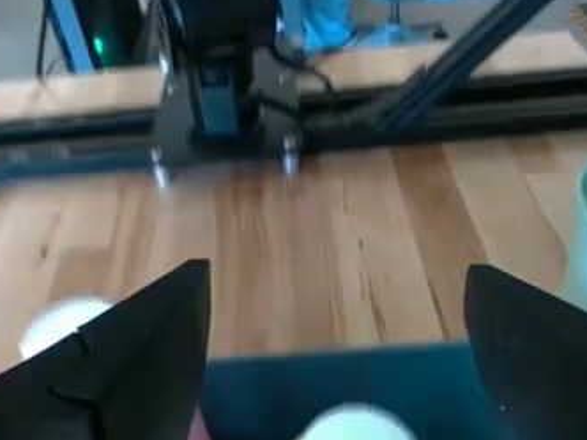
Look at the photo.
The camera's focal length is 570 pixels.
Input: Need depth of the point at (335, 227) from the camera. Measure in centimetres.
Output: Approximately 41.6 centimetres.
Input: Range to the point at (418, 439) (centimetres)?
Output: Approximately 27.2 centimetres.
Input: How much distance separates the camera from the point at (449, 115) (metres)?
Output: Approximately 0.480 metres.
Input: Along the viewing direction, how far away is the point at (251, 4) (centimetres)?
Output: Approximately 39.9 centimetres.
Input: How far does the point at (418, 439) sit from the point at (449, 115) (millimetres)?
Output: Approximately 292 millimetres.
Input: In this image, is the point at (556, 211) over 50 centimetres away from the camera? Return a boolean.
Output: False
